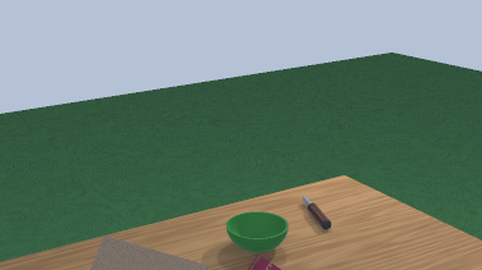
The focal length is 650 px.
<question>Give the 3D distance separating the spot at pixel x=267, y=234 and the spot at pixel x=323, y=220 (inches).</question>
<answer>About 3.8 in.</answer>
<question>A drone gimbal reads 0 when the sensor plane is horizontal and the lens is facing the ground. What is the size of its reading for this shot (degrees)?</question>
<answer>About 72 deg.</answer>
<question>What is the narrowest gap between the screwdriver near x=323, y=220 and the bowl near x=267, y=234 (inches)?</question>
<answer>About 2.9 in.</answer>
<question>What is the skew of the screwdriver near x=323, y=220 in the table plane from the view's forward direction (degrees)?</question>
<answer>About 13 deg.</answer>
